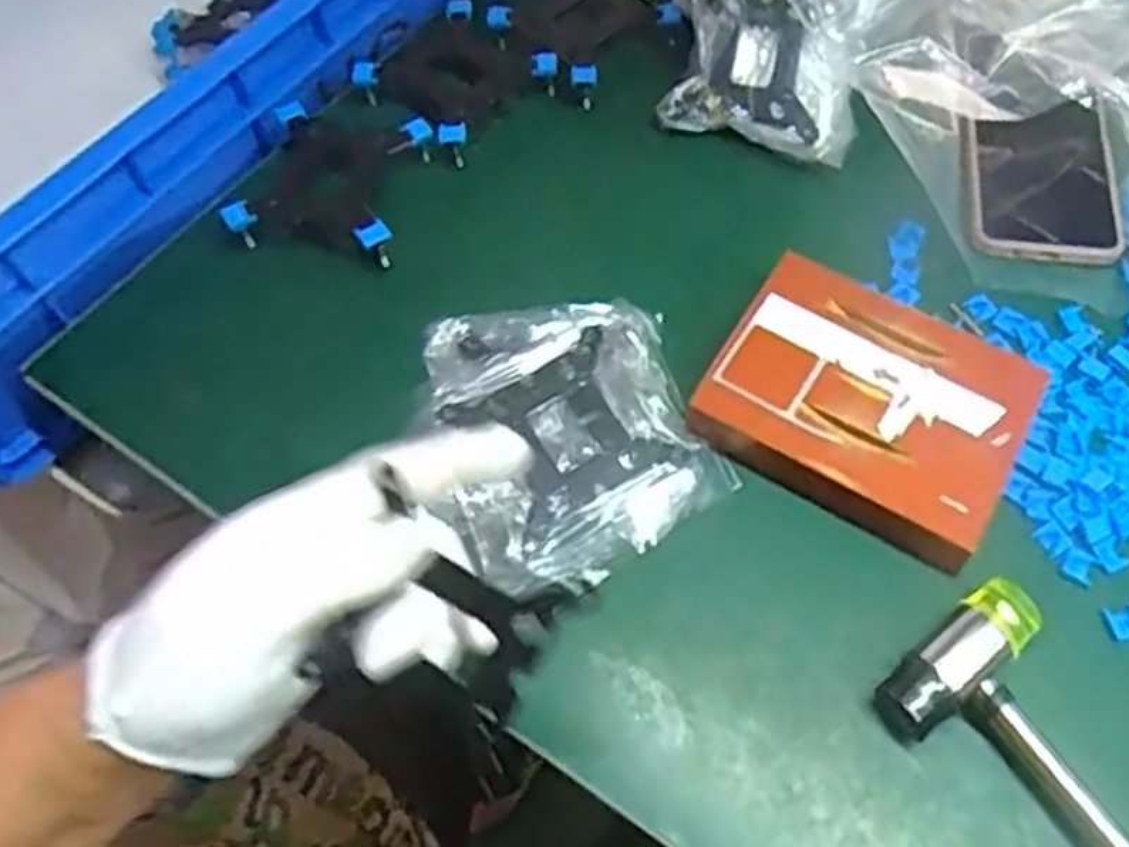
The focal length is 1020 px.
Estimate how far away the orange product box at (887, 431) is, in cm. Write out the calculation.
Edges: (724, 341), (1007, 481)
Physical span ≈ 14.7 cm
Span in pixels = √((1007 − 724)² + (481 − 341)²) = 316 px
Depth = focal length × physical span / span in pixels = 1020 × 14.7 / 316 = 47.4 cm
